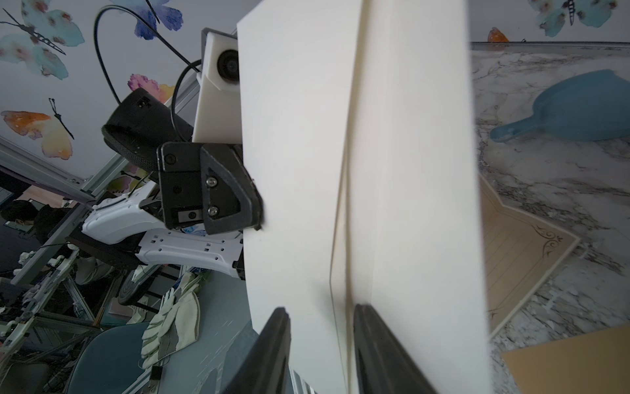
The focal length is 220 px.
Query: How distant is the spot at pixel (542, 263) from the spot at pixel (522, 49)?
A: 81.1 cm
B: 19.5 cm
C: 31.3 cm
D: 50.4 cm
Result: D
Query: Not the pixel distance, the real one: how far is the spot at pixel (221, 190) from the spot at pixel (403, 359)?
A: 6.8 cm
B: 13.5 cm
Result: B
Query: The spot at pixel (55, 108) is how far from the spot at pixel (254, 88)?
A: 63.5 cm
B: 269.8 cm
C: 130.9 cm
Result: A
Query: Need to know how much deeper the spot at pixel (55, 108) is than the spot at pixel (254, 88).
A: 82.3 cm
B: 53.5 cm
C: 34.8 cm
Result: C
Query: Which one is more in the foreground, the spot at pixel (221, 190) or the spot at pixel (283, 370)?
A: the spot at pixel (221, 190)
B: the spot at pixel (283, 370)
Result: B
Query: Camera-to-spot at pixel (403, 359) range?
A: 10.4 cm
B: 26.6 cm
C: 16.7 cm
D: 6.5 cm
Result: D
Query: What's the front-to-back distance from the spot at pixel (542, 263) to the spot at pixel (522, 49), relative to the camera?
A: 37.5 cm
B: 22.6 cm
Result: B
